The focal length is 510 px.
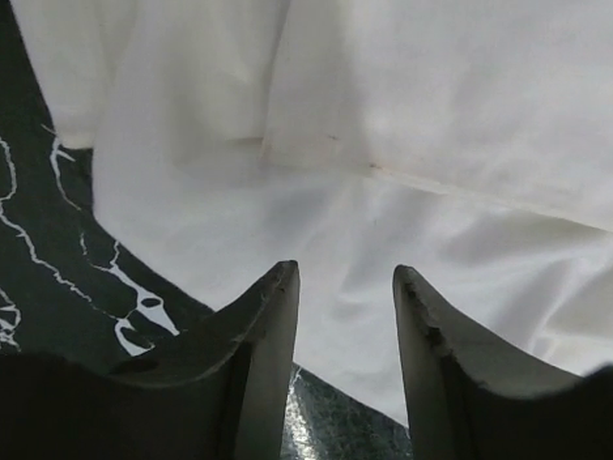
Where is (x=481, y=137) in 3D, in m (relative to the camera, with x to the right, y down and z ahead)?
(0.062, -0.033, 0.175)

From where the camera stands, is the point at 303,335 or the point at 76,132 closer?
the point at 76,132

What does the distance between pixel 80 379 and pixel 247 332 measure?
0.185 feet

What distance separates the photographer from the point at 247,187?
18.3 cm

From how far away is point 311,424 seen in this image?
0.801 feet

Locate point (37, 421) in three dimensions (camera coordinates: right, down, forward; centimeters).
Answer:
(-1.7, 1.2, 3.3)

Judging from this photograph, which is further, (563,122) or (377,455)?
(377,455)

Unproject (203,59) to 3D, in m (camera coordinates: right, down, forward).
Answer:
(-0.032, -0.053, 0.161)

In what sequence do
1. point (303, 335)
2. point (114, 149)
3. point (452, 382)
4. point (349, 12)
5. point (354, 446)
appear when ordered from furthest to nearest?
point (354, 446)
point (303, 335)
point (114, 149)
point (349, 12)
point (452, 382)

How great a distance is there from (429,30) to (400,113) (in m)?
0.028

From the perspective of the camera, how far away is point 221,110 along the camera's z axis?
0.169 metres

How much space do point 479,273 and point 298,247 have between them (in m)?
0.075

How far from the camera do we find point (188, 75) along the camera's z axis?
163 mm

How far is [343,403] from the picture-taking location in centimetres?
23.8

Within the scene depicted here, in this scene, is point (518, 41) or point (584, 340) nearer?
point (518, 41)

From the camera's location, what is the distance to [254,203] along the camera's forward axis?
186 mm

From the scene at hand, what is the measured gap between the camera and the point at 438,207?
18.8 centimetres

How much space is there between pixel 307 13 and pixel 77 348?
0.524ft

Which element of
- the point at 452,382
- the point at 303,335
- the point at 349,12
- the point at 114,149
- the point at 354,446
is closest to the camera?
the point at 452,382

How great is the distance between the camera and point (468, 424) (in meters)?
0.067

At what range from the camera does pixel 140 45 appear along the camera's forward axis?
0.158m

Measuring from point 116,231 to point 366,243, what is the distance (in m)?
0.090

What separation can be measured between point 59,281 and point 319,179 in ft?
0.347
